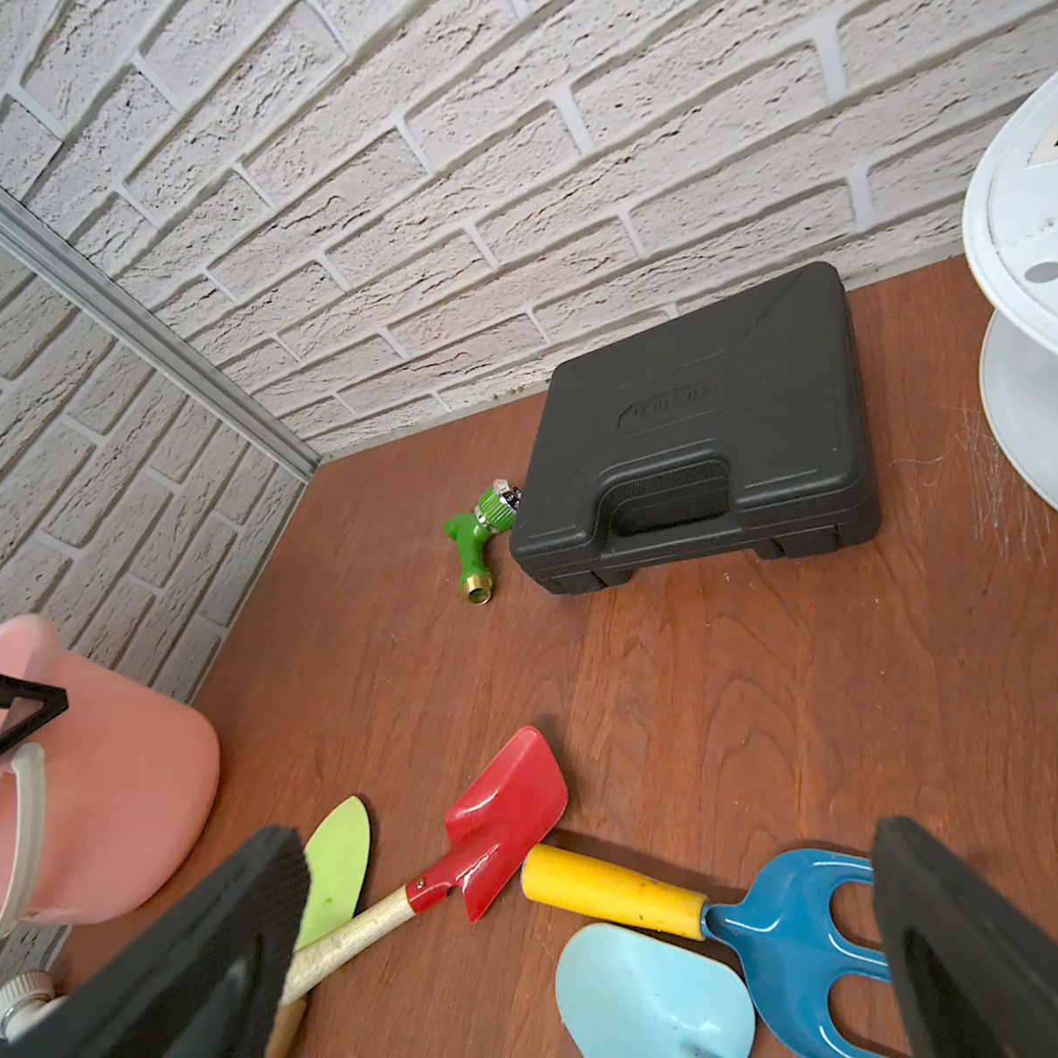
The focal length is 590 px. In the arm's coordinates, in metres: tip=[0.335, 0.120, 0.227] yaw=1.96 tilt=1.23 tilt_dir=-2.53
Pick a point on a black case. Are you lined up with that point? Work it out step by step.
Black case: pixel (703, 446)
Going straight down, the gripper lands at: (889, 988)
Offset right in the image ≈ -0.021 m
Offset up in the image ≈ 0.243 m
Image right, in the arm's axes = (cos(yaw), sin(yaw)) = (cos(1.96), sin(1.96)) = (-0.379, 0.925)
Image up, in the arm's axes = (-sin(yaw), cos(yaw)) = (-0.925, -0.379)
Move = offset right × image right + offset up × image up = -0.021 × (-0.379, 0.925) + 0.243 × (-0.925, -0.379) = (-0.217, -0.112) m
Target = tip + move = (0.335, 0.120) + (-0.217, -0.112) = (0.118, 0.008) m
Distance to move = √((-0.217)² + (-0.112)²) = 0.244 m
Lined up (within 0.02 m)? 0.244 ≥ 0.02, so no
